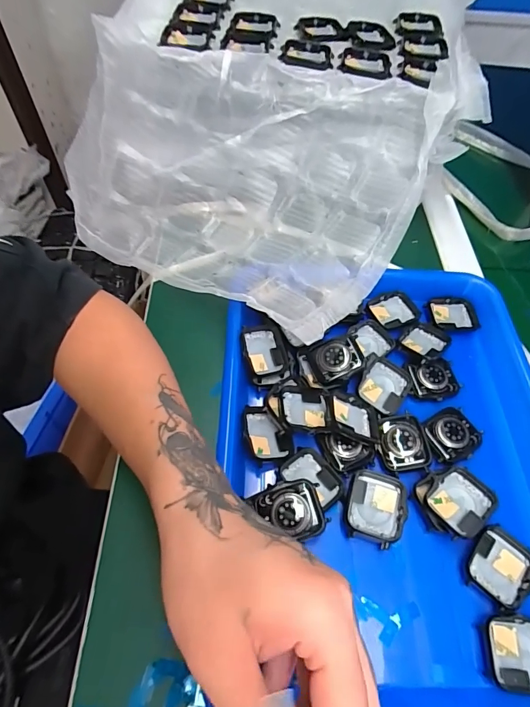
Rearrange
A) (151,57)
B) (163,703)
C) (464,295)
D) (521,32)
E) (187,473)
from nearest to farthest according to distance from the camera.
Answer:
(187,473) < (163,703) < (151,57) < (464,295) < (521,32)

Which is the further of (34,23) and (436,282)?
(34,23)

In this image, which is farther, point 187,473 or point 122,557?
point 122,557

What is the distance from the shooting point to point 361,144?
0.385 meters

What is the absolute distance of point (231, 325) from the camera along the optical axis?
1.108ft

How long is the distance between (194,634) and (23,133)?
1.344 meters

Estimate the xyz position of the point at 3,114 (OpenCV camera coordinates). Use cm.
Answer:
(-69.0, -62.9, 106.8)

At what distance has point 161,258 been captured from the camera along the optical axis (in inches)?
16.33

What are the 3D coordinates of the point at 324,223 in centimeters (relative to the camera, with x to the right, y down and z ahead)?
(5.7, -12.5, 39.1)

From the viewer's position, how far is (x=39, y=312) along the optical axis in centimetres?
29.2

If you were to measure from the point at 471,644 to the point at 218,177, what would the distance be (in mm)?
431

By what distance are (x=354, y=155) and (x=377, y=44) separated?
0.107 metres

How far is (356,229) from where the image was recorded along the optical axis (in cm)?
37.5

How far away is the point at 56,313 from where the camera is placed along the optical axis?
29.6 cm

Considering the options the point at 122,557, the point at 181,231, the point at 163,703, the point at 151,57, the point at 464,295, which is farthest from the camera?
the point at 181,231

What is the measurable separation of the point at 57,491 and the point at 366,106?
487mm

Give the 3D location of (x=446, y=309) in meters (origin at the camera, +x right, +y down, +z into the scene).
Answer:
(0.172, -0.042, 0.385)

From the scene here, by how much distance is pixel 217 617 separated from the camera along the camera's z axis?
16.1 cm

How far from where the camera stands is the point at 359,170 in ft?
1.278

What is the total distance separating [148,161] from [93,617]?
391mm

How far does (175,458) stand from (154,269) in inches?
9.68

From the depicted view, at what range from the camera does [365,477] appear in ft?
0.952
